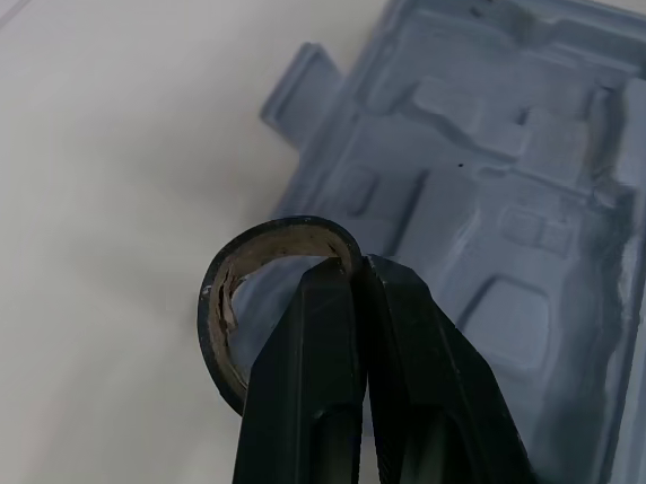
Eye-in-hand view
How far does the camera sit from the black tape roll, in inches?
=> About 3.8 inches.
Distance of the point at (5,55) from camera < 3.7 inches? True or false?
=> False.
